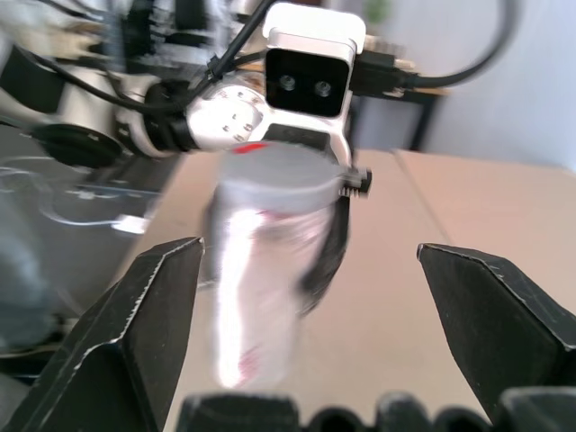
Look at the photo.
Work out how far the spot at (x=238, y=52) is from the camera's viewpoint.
It's roughly 25.5 centimeters from the lens.
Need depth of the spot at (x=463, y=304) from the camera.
Around 8.2 centimeters.
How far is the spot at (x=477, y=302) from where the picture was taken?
About 7.7 centimeters.
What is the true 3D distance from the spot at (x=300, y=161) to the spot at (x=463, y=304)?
Close to 7.8 centimeters.
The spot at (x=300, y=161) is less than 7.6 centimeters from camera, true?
Nope.
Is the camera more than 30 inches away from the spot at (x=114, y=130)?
Nope.
